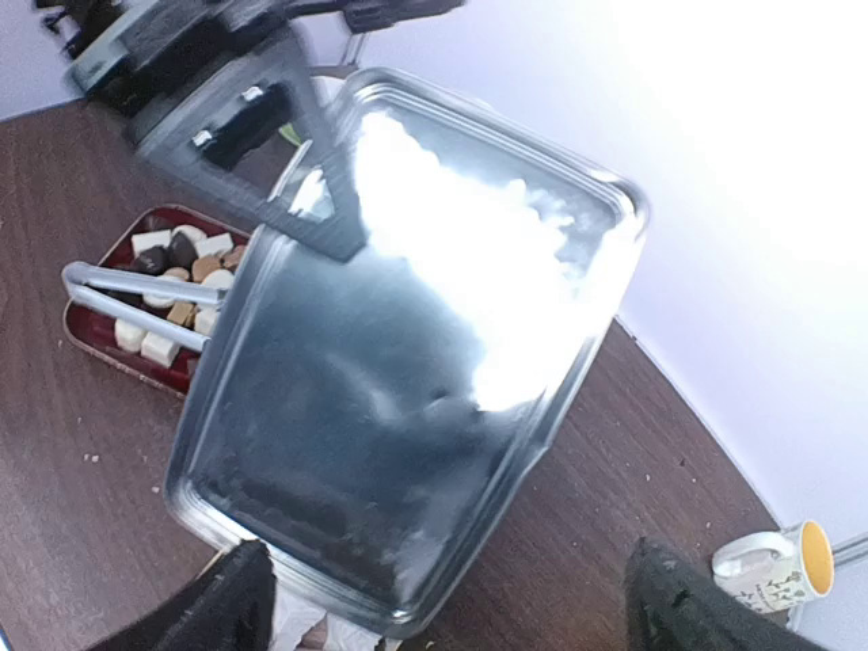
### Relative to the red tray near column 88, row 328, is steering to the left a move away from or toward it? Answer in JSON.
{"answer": "toward"}

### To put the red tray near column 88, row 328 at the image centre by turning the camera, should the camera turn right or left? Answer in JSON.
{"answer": "left"}

